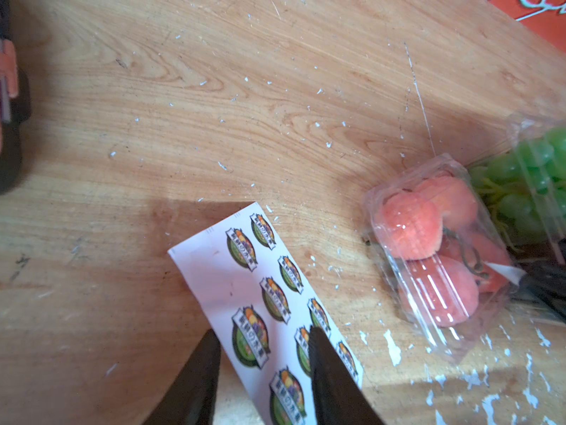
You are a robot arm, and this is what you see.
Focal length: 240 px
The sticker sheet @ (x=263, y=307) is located 12 millimetres from the end effector's fingertips.
